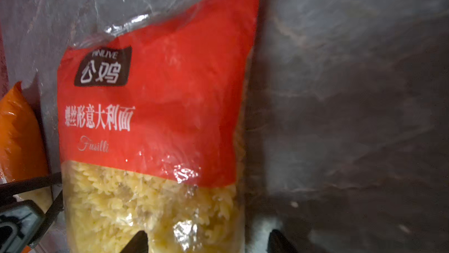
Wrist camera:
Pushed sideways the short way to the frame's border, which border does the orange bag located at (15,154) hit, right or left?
left

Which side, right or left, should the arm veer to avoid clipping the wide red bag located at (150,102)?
right

